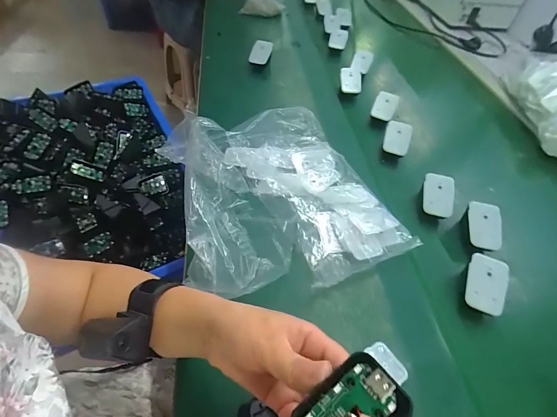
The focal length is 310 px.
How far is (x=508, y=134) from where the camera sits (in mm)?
771

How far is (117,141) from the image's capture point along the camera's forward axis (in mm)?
663

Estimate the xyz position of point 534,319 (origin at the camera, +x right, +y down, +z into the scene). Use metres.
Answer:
(0.528, 0.230, 0.651)

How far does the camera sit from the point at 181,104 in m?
1.435

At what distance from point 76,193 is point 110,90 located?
320 mm

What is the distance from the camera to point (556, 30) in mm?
616

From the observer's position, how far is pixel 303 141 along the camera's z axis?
549 millimetres

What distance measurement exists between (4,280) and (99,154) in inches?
18.68

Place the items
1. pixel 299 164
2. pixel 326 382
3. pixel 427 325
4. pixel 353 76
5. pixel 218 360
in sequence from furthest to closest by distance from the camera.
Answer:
pixel 353 76 → pixel 299 164 → pixel 427 325 → pixel 218 360 → pixel 326 382

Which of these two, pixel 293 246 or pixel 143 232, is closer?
pixel 293 246

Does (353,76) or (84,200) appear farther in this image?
(353,76)

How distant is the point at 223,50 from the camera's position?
2.405ft

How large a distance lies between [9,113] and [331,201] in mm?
743

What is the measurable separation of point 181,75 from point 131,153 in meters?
0.911

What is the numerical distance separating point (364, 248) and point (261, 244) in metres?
0.137

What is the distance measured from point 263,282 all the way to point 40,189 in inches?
19.92

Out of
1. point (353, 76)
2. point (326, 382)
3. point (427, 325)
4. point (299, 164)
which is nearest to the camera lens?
point (326, 382)

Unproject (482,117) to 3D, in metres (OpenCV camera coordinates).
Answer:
(0.544, -0.243, 0.839)

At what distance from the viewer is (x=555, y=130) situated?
0.534 meters

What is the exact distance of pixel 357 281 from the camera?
406 mm

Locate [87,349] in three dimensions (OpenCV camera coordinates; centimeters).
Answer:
(-16.9, 12.5, 27.7)

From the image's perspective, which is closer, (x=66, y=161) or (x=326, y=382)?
(x=326, y=382)

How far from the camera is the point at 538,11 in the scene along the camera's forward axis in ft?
2.775
